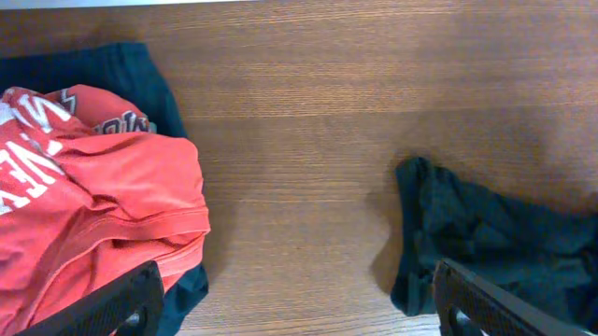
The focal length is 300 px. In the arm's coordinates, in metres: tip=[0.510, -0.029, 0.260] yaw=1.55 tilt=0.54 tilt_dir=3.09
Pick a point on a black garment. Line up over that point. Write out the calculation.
Black garment: at (115, 68)
Spot straight below the gripper: (296, 215)
Offset right in the image ≈ -0.197 m
Offset up in the image ≈ 0.161 m
Image right, in the arm's axes = (cos(yaw), sin(yaw)) = (cos(1.55), sin(1.55)) = (0.021, 1.000)
Image up, in the arm's axes = (-sin(yaw), cos(yaw)) = (-1.000, 0.021)
Move = offset right · image right + offset up · image up = -0.197 · (0.021, 1.000) + 0.161 · (-1.000, 0.021) = (-0.165, -0.194) m
New position = tip + move = (0.510, -0.029) + (-0.165, -0.194) = (0.345, -0.223) m
Distance to move = √((-0.165)² + (-0.194)²) = 0.255 m
Lined up already (within 0.02 m)? 0.255 ≥ 0.02, so no
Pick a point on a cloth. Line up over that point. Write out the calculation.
Cloth: at (103, 213)
Spot straight below the gripper: (296, 215)
Offset right in the image ≈ -0.164 m
Offset up in the image ≈ 0.009 m
Image right, in the arm's axes = (cos(yaw), sin(yaw)) = (cos(1.55), sin(1.55)) = (0.021, 1.000)
Image up, in the arm's axes = (-sin(yaw), cos(yaw)) = (-1.000, 0.021)
Move = offset right · image right + offset up · image up = -0.164 · (0.021, 1.000) + 0.009 · (-1.000, 0.021) = (-0.012, -0.164) m
New position = tip + move = (0.510, -0.029) + (-0.012, -0.164) = (0.498, -0.193) m
Distance to move = √((-0.012)² + (-0.164)²) = 0.164 m
Lined up already (within 0.02 m)? 0.164 ≥ 0.02, so no
